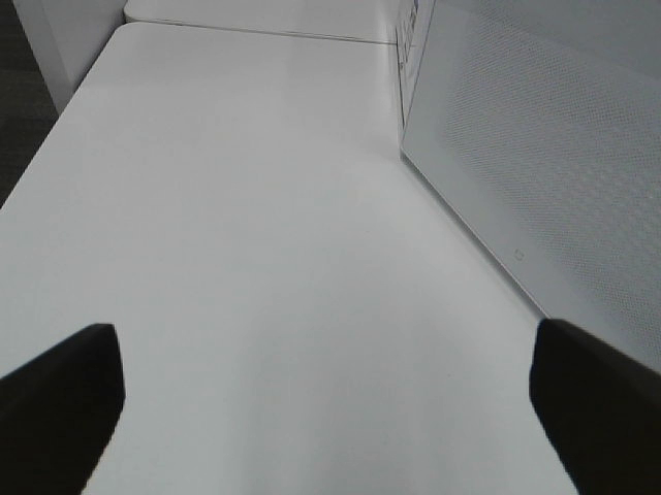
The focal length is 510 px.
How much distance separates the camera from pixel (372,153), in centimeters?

Estimated at 54.0 cm.

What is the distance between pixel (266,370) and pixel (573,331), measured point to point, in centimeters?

Somewhere around 28.4 cm.

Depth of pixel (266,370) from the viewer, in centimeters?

That's 36.5 cm.

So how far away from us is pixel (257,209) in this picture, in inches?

18.6 in, roughly.

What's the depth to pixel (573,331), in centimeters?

11.0 cm, roughly.

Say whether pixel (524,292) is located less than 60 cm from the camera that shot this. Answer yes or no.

Yes.

